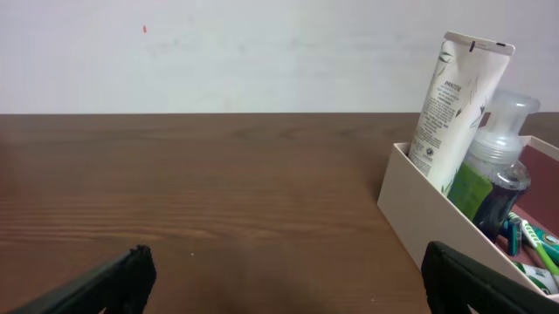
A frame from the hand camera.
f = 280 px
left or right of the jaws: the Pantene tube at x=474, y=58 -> right
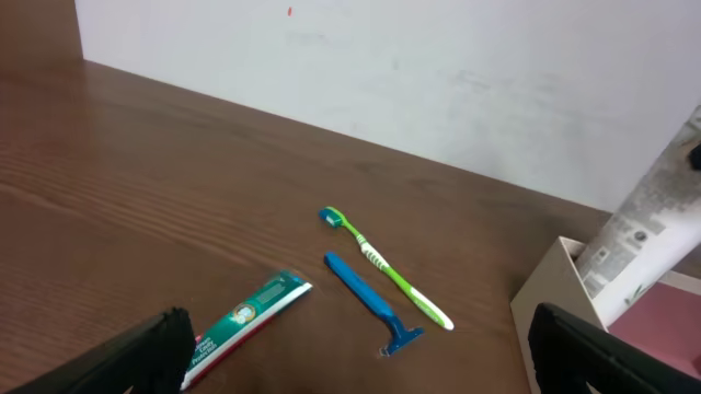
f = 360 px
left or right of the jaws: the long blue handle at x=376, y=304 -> right
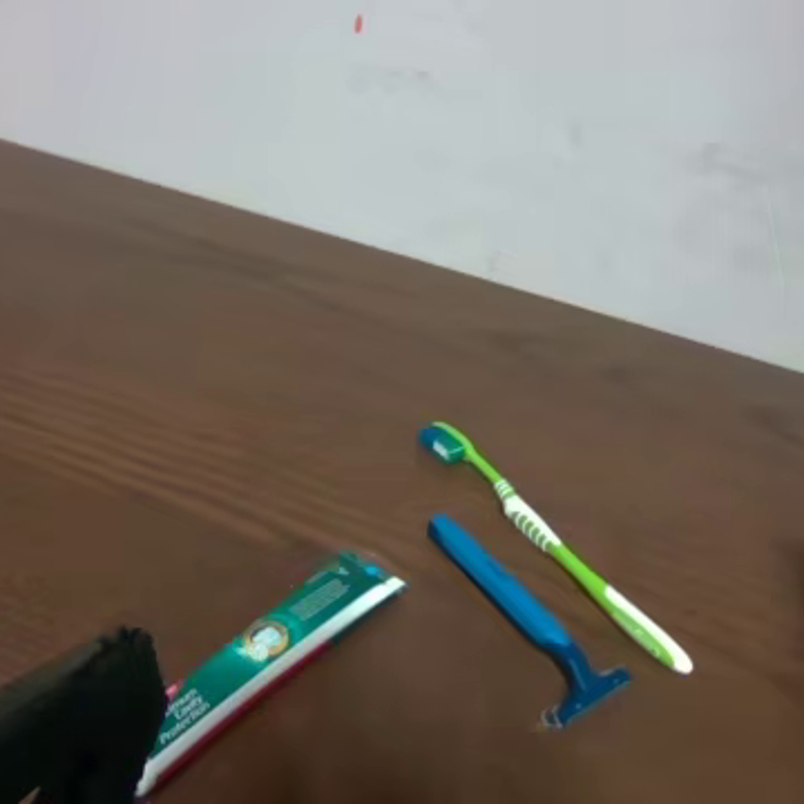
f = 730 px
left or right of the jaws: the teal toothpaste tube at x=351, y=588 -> left
